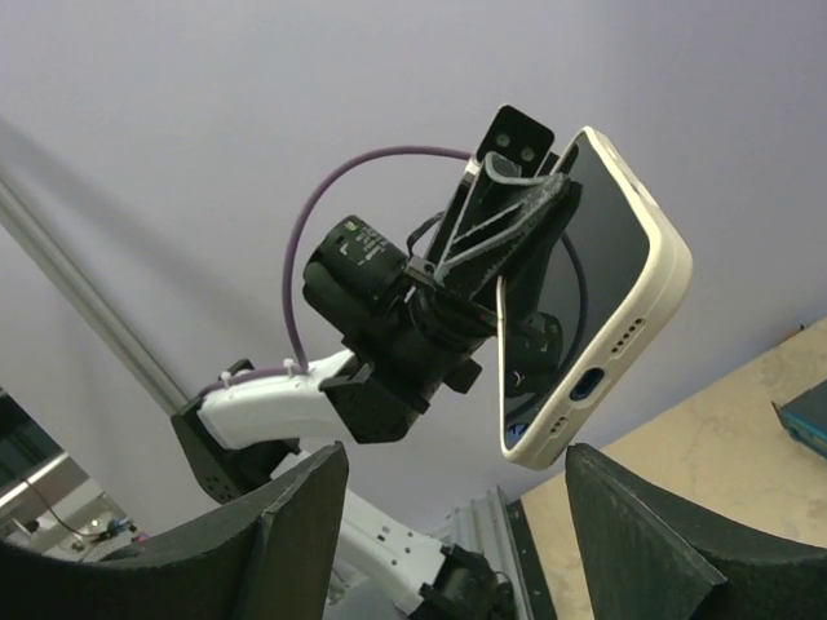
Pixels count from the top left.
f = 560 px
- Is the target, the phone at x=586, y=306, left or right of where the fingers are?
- right
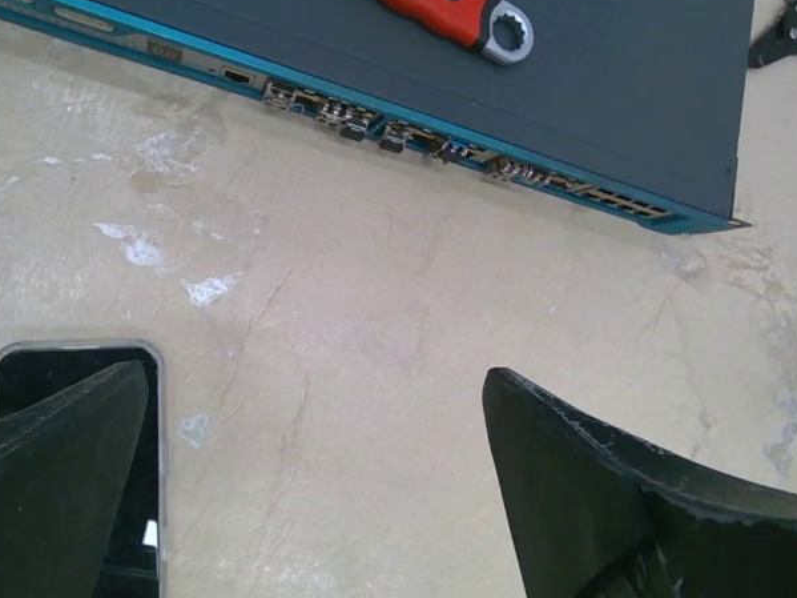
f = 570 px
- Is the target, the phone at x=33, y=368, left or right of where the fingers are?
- left
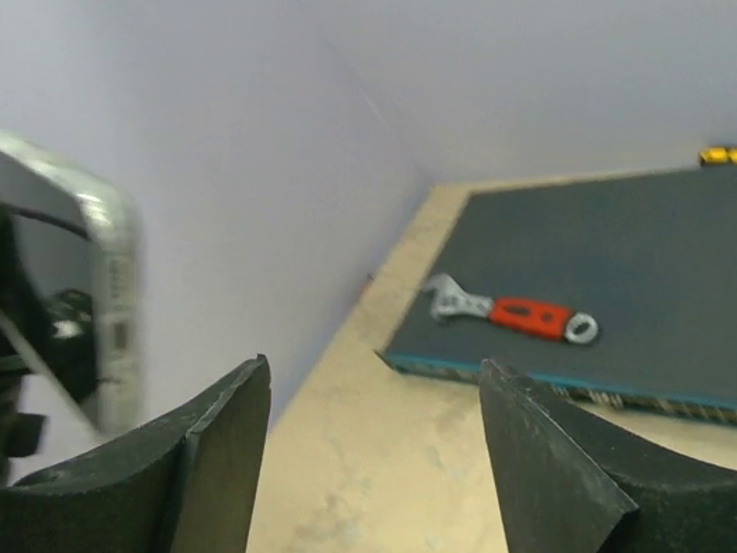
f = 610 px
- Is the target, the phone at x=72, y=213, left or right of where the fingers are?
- left
